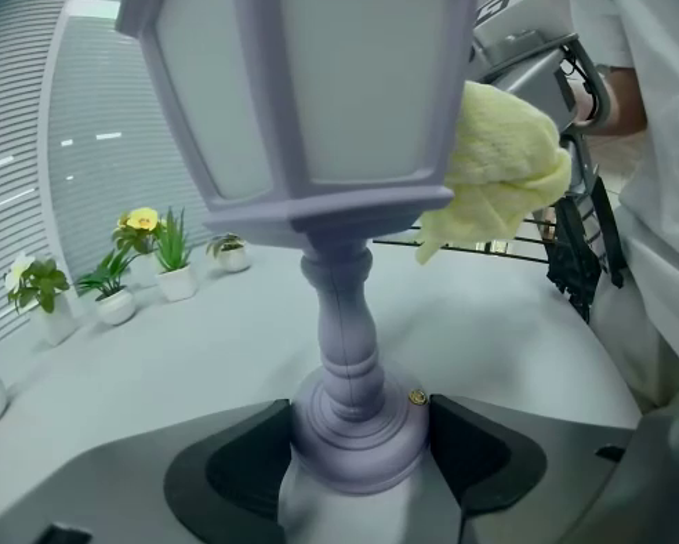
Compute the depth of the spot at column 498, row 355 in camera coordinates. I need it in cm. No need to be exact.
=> About 13 centimeters from the camera.
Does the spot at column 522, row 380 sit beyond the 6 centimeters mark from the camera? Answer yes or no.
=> yes
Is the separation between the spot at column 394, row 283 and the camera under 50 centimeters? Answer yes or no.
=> yes
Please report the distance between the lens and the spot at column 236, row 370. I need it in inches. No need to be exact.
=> Somewhere near 6 inches.
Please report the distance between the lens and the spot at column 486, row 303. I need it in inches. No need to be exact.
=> Maybe 8 inches.
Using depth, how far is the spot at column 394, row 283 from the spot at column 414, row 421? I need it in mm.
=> About 221 millimeters, straight-line.
